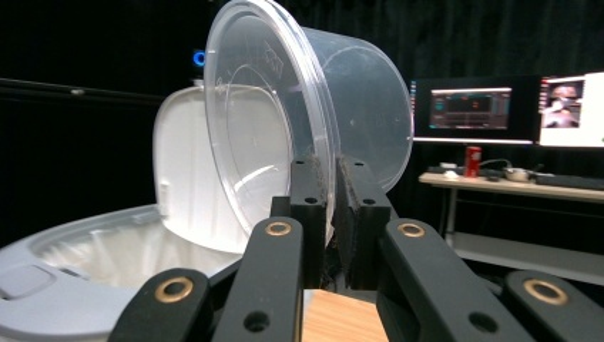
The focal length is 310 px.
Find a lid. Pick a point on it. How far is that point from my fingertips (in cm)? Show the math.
Where the fingertips would meet: at (325, 189), depth ≈ 11.2 cm
Lid: at (198, 215), depth ≈ 31.0 cm
Forward = object depth - fingertip depth = 31.0 - 11.2 = 19.8 cm
Right of the fingertips ≈ -11.2 cm
Down from the fingertips ≈ 3.9 cm
Distance = √(forward² + right² + down²) = √(19.8² + (-11.2)² + 3.9²) = 23.1 cm
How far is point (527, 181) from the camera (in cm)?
133.9
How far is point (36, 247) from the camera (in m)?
0.23
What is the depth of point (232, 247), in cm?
28.9
